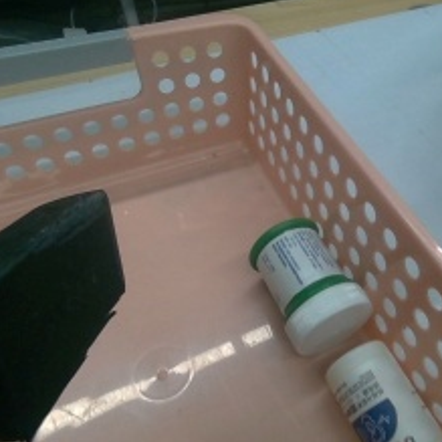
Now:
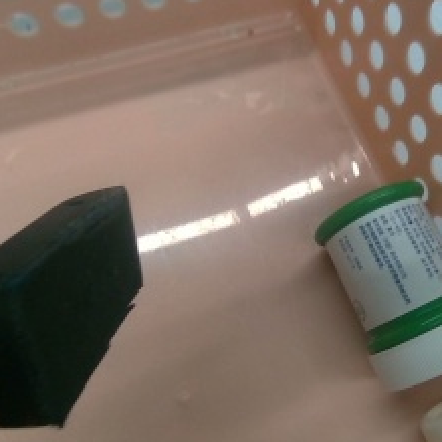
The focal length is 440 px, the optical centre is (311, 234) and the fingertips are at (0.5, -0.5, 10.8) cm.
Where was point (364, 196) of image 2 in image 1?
[273, 228]
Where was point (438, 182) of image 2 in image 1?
[325, 220]
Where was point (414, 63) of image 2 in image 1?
[299, 153]
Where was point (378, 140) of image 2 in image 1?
[295, 206]
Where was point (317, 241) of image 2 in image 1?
[252, 265]
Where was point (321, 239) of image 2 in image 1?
[253, 260]
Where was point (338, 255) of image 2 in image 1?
[263, 269]
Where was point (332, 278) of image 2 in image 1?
[267, 296]
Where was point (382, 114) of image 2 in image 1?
[293, 189]
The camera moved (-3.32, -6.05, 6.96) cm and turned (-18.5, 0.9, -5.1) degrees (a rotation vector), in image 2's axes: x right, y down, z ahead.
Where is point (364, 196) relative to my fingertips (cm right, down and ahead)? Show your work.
Match in image 1: (273, 228)
Lens distortion: small
Corrected for the turn = (273, 228) rotated by (18.5, -0.9, 5.1) degrees = (271, 76)
Shift in y = 76 - 196 = -120 px
Pixels from centre = 76 - 234 = -158 px
Depth = (focal length * move down - pixels from centre * move ahead) / shift = (440 * (-6.05) - (-158) * 6.96) / (-120) = (-2662 - (-1099.68)) / (-120) = -1562.32 / (-120) = 13.0 cm
Right of the camera = (x - centre x) * depth / focal length = (364 - 311) * 13.0 / 440 = 1.6 cm
Down from the camera = (y - centre y) * depth / focal length = (196 - 234) * 13.0 / 440 = -1.1 cm
Offset = (right, down, depth) - fingertips = (1.6, -1.1, 13.0) - (0.5, -0.5, 10.8) = (1.1, -0.6, 2.2) cm
Between the fingers? no
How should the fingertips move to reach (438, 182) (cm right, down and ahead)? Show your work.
Match in image 1: (325, 220)
Lens distortion: small
Corrected for the turn = (325, 220) rotated by (18.5, -0.9, 5.1) degrees = (327, 72)
Shift in x = 327 - 438 = -111 px
Pixels from centre = 327 - 311 = 16 px
Depth = (focal length * move right - pixels from centre * move ahead) / shift = (440 * (-3.32) - 16 * 6.96) / (-111) = (-1460.8 - 111.36) / (-111) = -1572.16 / (-111) = 14.2 cm
Right of the camera = (x - centre x) * depth / focal length = (438 - 311) * 14.2 / 440 = 4.1 cm
Down from the camera = (y - centre y) * depth / focal length = (182 - 234) * 14.2 / 440 = -1.7 cm
Offset = (right, down, depth) - fingertips = (4.1, -1.7, 14.2) - (0.5, -0.5, 10.8) = (3.6, -1.2, 3.4) cm
Between the fingers? no
